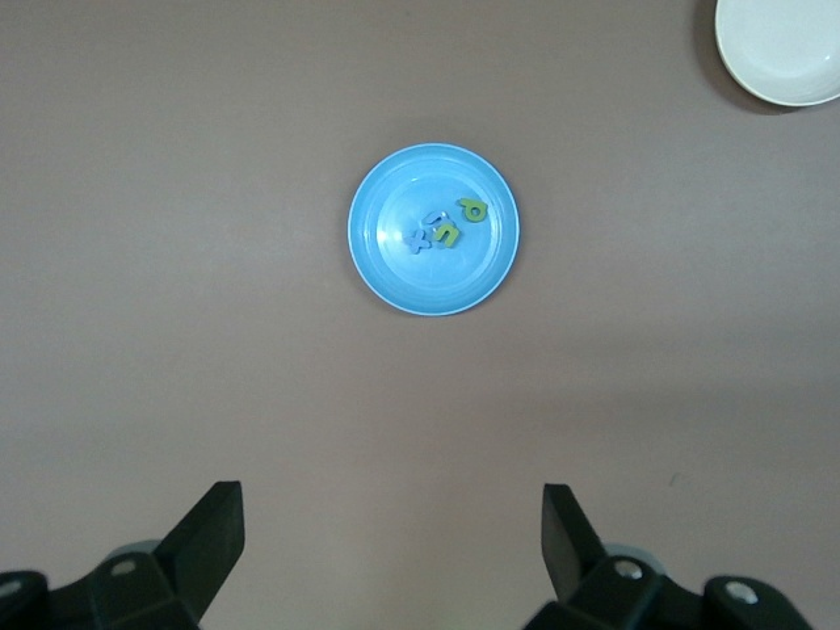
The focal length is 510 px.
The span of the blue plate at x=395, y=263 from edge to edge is 0.199 m.
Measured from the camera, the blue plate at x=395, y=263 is 0.612 m away.
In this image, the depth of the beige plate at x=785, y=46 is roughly 0.581 m.
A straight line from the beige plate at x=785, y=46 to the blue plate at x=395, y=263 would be 0.514 m long.
